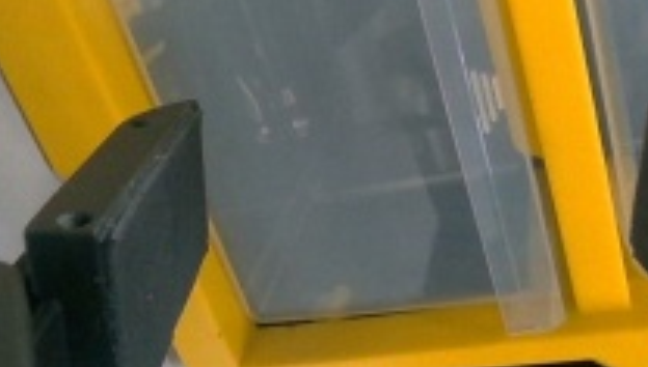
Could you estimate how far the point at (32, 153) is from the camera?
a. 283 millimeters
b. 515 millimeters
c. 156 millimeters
c.
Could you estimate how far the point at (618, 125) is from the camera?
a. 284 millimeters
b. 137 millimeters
b.
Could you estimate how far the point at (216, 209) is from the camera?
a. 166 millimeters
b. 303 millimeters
a.
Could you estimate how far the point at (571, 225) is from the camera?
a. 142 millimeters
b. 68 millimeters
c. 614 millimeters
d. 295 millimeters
a.
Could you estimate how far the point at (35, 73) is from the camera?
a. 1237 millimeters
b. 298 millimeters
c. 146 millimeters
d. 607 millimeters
c.
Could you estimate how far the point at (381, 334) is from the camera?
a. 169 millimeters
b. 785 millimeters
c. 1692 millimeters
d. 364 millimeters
a.
